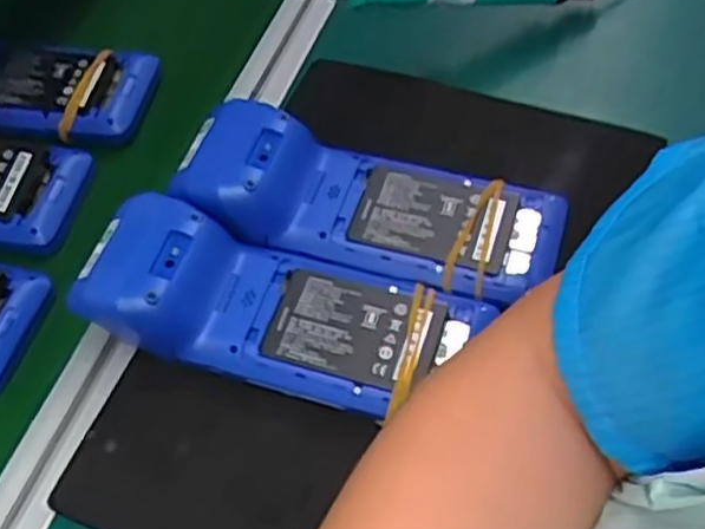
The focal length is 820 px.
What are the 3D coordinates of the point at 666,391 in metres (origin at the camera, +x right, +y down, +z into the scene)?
(0.108, 0.044, 0.282)

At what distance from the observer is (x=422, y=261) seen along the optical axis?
0.463 meters

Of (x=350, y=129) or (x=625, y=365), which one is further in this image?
(x=350, y=129)

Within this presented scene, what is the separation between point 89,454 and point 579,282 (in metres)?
0.270

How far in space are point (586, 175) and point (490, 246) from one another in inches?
5.51

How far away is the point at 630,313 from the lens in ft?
0.968

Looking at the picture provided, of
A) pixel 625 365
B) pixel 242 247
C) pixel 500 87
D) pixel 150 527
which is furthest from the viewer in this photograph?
pixel 500 87

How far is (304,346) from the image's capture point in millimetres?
437

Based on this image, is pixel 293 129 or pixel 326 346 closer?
pixel 326 346

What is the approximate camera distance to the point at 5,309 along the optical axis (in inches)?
18.94

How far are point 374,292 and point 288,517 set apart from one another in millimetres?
127

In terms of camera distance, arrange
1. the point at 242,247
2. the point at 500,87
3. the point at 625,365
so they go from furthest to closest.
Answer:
the point at 500,87 → the point at 242,247 → the point at 625,365

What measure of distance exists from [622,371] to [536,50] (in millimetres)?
394

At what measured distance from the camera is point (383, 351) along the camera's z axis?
0.434 metres

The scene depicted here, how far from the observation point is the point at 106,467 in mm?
428

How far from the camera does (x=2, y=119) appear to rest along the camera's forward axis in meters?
0.568

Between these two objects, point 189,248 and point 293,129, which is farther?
point 293,129

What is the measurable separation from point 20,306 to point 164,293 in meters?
0.115

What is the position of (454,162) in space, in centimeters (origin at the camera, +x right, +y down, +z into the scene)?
(7.6, -7.7, 61.5)

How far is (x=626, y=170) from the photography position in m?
0.572

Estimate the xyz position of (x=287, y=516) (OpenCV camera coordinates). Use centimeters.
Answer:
(-3.2, 12.6, 40.8)

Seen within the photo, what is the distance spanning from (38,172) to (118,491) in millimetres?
234

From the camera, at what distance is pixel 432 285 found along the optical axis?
0.460 m
